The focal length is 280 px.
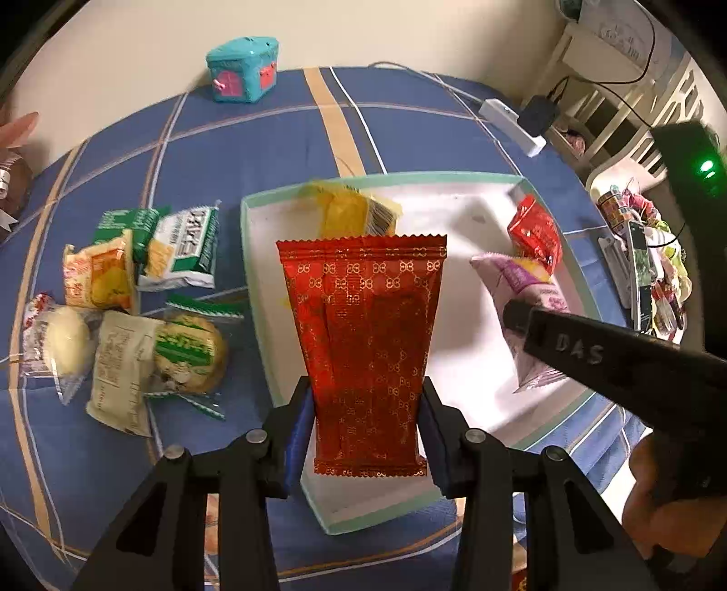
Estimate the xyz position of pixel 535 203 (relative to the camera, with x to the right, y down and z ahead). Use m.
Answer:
(0.185, -0.116, 0.240)

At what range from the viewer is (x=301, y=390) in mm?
103

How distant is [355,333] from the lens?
0.10 meters

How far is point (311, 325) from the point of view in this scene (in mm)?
98

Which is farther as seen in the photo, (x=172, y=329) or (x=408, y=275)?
(x=172, y=329)

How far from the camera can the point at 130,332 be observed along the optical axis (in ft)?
0.46

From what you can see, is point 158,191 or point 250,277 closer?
point 250,277

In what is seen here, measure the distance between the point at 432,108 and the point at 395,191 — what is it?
23.3cm

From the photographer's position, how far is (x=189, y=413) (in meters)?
0.17

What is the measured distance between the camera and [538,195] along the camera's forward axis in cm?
27.7

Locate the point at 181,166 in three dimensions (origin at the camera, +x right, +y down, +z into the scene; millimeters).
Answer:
(-206, -166, 238)

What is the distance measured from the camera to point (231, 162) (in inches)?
9.79

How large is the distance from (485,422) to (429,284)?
0.17m

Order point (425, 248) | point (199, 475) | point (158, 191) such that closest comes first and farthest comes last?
point (199, 475) → point (425, 248) → point (158, 191)

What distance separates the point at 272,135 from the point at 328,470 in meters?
0.34

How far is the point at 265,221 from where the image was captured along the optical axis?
0.739 ft

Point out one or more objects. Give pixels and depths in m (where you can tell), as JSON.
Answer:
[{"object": "red patterned packet", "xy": [364, 346], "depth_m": 0.099}, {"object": "blue checked tablecloth", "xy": [255, 137], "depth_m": 0.267}, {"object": "teal toy box", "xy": [241, 68]}, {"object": "white tray", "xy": [459, 177], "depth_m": 0.273}]

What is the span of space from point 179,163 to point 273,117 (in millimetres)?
133
